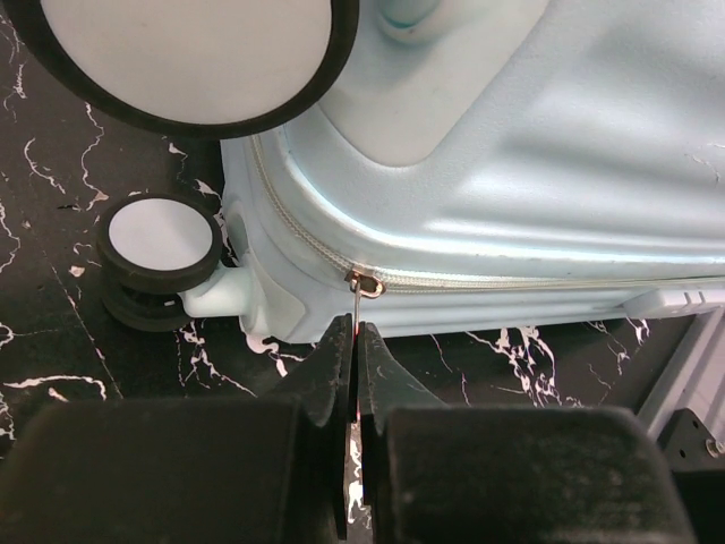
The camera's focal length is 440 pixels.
> Distance of pixel x=384, y=62 relative to the black-and-white wheel near x=160, y=243?
[A] 37 centimeters [B] 13 centimeters [C] 22 centimeters [D] 8 centimeters
B
> Camera-to-black-and-white wheel near x=160, y=243 range?
[A] 40 centimeters [B] 20 centimeters
B
> Next, the distance between pixel x=330, y=249 and pixel x=520, y=119.
[A] 4 centimeters [B] 2 centimeters [C] 8 centimeters
C
> Find out if pixel x=171, y=349 is farther than 10 centimeters from the camera
[A] Yes [B] No
A
> Are the camera and pixel x=129, y=283 less than 49 centimeters apart?
[A] No [B] Yes
B
> pixel x=384, y=62 further than 24 centimeters from cam
[A] Yes [B] No
B
> Pixel x=32, y=186 — depth?
[A] 66 centimeters [B] 40 centimeters [C] 24 centimeters
C
> Let me know the depth of pixel x=330, y=249.
[A] 17 centimeters [B] 36 centimeters [C] 53 centimeters [D] 24 centimeters
A
